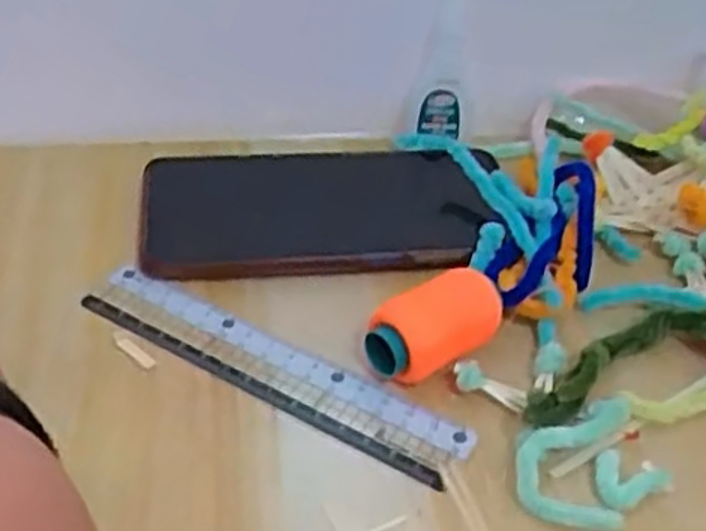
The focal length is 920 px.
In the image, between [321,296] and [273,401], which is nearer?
[273,401]

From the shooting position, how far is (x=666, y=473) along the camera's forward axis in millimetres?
315

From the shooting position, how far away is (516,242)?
38.7 centimetres

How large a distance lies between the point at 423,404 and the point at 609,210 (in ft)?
0.498

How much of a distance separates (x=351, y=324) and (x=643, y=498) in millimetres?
127

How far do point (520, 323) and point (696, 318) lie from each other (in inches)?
2.65

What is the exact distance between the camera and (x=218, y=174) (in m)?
0.438

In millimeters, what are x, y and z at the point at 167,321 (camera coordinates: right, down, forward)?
(-71, 22, 355)

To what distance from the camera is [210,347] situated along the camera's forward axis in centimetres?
34.7

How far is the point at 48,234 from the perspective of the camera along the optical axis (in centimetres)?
38.7

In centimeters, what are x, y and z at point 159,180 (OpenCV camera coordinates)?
(-9.1, -4.0, 43.0)

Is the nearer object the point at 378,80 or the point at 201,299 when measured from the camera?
the point at 201,299

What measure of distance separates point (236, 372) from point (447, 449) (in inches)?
3.20

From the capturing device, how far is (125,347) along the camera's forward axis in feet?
1.138

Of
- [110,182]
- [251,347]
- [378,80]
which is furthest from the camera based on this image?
[378,80]

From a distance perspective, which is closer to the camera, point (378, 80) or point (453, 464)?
point (453, 464)

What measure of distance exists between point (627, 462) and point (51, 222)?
0.250 m

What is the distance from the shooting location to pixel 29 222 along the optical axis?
1.282ft

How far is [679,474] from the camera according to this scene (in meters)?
0.318

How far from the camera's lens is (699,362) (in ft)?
1.182

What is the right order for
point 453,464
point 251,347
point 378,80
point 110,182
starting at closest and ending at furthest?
point 453,464, point 251,347, point 110,182, point 378,80

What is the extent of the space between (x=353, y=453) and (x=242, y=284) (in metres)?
0.093

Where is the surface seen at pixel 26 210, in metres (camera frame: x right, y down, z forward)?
(-0.141, -0.024, 0.395)
